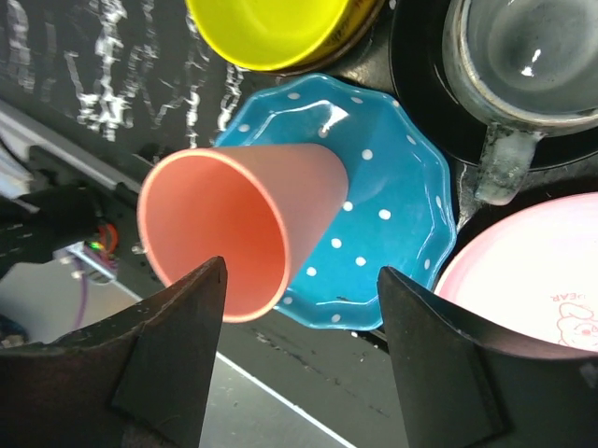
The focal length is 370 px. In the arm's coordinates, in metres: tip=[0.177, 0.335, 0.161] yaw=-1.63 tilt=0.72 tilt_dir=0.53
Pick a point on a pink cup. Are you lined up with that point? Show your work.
Pink cup: pixel (256, 205)
Going straight down, the gripper lands at: (381, 205)
Error right in the picture ≈ -0.068 m
Error up in the picture ≈ 0.006 m
Picture right, in the arm's axes = (cos(yaw), sin(yaw)) = (cos(-1.63), sin(-1.63)) = (-0.059, -0.998)
Picture up, in the arm's axes = (-sin(yaw), cos(yaw)) = (0.998, -0.059)
Move = error right · picture right + error up · picture up = -0.068 · (-0.059, -0.998) + 0.006 · (0.998, -0.059) = (0.010, 0.068) m
Target = tip + move = (0.177, 0.335) + (0.010, 0.068) = (0.187, 0.403) m
Length of the move = √(0.010² + 0.068²) = 0.069 m
Lined up (within 0.02 m)? 0.069 ≥ 0.02, so no
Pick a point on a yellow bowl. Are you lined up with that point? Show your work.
Yellow bowl: pixel (260, 35)
Going straight down, the gripper lands at: (381, 205)
Error right in the picture ≈ -0.084 m
Error up in the picture ≈ 0.116 m
Picture right, in the arm's axes = (cos(yaw), sin(yaw)) = (cos(-1.63), sin(-1.63)) = (-0.059, -0.998)
Picture up, in the arm's axes = (-sin(yaw), cos(yaw)) = (0.998, -0.059)
Move = error right · picture right + error up · picture up = -0.084 · (-0.059, -0.998) + 0.116 · (0.998, -0.059) = (0.121, 0.077) m
Target = tip + move = (0.177, 0.335) + (0.121, 0.077) = (0.298, 0.412) m
Length of the move = √(0.121² + 0.077²) = 0.143 m
Lined up (within 0.02 m)? 0.143 ≥ 0.02, so no
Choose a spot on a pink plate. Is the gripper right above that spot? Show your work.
Pink plate: pixel (526, 275)
Going straight down, the gripper lands at: (381, 205)
Error right in the picture ≈ 0.099 m
Error up in the picture ≈ -0.042 m
Picture right, in the arm's axes = (cos(yaw), sin(yaw)) = (cos(-1.63), sin(-1.63)) = (-0.059, -0.998)
Picture up, in the arm's axes = (-sin(yaw), cos(yaw)) = (0.998, -0.059)
Move = error right · picture right + error up · picture up = 0.099 · (-0.059, -0.998) + (-0.042) · (0.998, -0.059) = (-0.048, -0.096) m
Target = tip + move = (0.177, 0.335) + (-0.048, -0.096) = (0.129, 0.239) m
Length of the move = √((-0.048)² + (-0.096)²) = 0.107 m
Lined up (within 0.02 m)? 0.107 ≥ 0.02, so no
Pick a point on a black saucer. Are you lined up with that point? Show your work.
Black saucer: pixel (426, 100)
Going straight down, the gripper lands at: (381, 205)
Error right in the picture ≈ 0.028 m
Error up in the picture ≈ 0.071 m
Picture right, in the arm's axes = (cos(yaw), sin(yaw)) = (cos(-1.63), sin(-1.63)) = (-0.059, -0.998)
Picture up, in the arm's axes = (-sin(yaw), cos(yaw)) = (0.998, -0.059)
Move = error right · picture right + error up · picture up = 0.028 · (-0.059, -0.998) + 0.071 · (0.998, -0.059) = (0.069, -0.032) m
Target = tip + move = (0.177, 0.335) + (0.069, -0.032) = (0.246, 0.303) m
Length of the move = √(0.069² + (-0.032)²) = 0.076 m
Lined up (within 0.02 m)? 0.076 ≥ 0.02, so no
